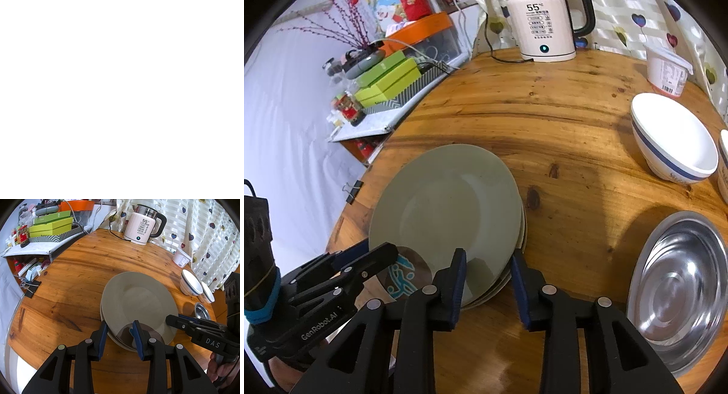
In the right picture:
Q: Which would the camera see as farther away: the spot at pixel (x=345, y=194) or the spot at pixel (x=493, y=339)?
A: The spot at pixel (x=345, y=194).
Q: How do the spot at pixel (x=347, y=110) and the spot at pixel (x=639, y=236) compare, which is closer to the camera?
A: The spot at pixel (x=639, y=236).
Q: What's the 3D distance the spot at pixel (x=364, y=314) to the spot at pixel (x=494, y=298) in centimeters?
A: Around 10.9 centimeters.
